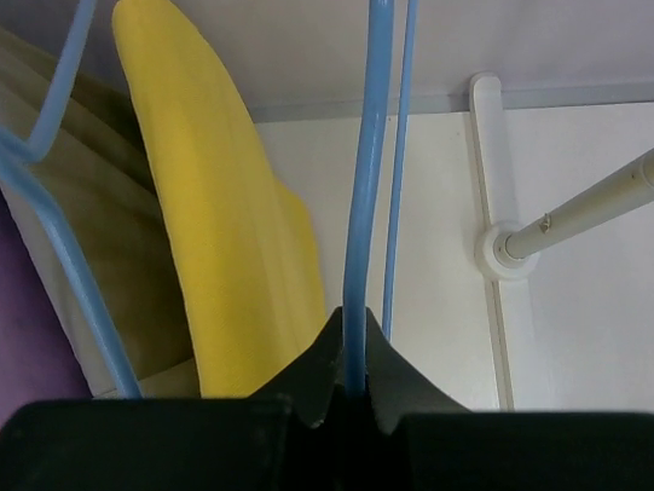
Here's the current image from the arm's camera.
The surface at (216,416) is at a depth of 33 mm.
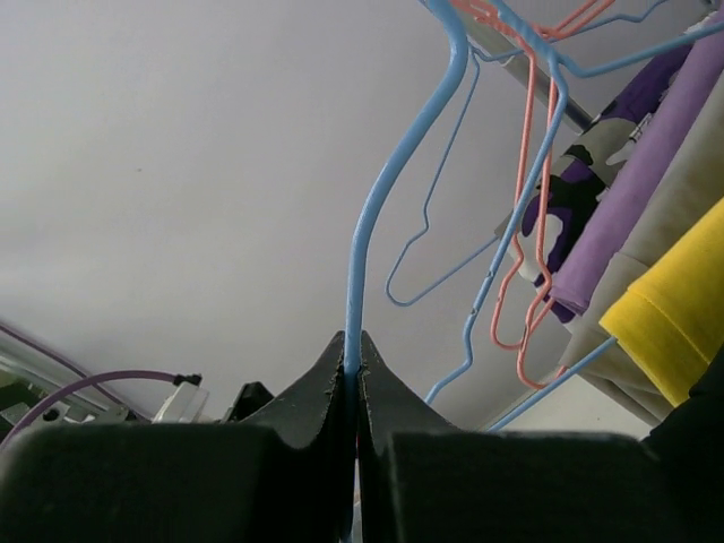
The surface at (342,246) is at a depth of 644 mm.
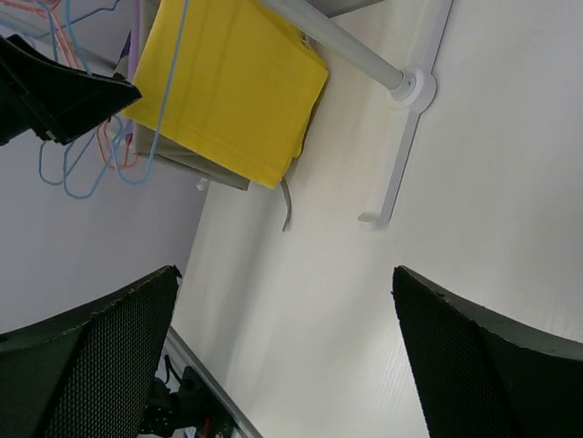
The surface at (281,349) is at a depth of 561 mm.
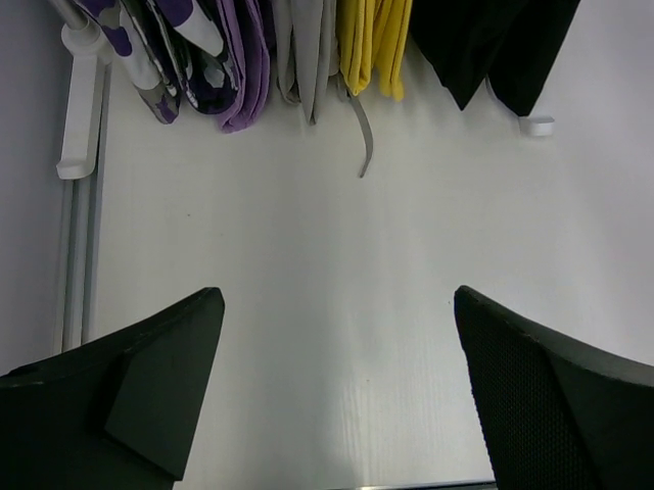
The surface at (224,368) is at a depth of 412 mm.
